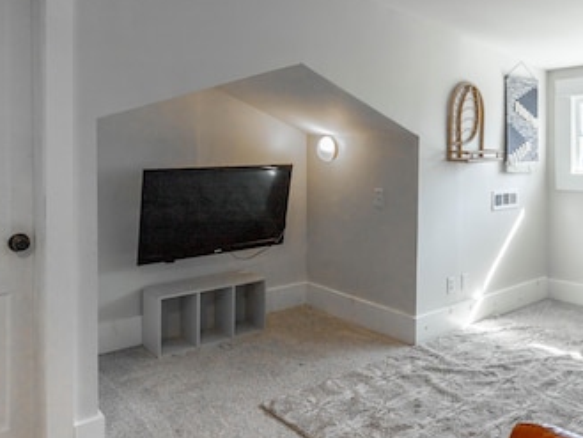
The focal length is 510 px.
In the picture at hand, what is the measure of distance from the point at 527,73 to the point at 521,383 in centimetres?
264

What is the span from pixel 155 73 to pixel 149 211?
4.27 feet

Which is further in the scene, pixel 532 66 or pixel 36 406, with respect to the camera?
pixel 532 66

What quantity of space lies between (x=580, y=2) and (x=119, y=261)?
329cm

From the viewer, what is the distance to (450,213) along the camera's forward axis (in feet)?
11.9

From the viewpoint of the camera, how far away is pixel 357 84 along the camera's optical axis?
9.83ft

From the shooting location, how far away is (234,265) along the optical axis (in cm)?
412

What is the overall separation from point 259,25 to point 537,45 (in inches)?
90.4

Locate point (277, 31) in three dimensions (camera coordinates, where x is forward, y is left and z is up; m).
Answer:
(2.61, 0.06, 0.98)

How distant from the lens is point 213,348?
356 cm

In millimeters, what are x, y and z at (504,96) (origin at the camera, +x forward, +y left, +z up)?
(3896, -1731, 994)

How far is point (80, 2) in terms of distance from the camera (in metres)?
2.08

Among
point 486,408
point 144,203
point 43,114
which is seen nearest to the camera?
point 43,114

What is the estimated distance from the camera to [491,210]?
12.9 feet

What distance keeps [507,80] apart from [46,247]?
3.42m

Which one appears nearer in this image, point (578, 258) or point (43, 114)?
point (43, 114)

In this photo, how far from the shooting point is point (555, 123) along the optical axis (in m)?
4.32

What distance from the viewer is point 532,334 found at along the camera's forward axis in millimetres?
3608

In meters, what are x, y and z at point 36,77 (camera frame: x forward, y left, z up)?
(2.08, 0.95, 0.55)

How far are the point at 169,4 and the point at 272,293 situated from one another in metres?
2.57

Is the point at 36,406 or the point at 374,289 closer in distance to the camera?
the point at 36,406

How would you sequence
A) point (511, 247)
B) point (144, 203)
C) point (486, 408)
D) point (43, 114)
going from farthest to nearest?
1. point (511, 247)
2. point (144, 203)
3. point (486, 408)
4. point (43, 114)

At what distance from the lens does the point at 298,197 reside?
4384 millimetres
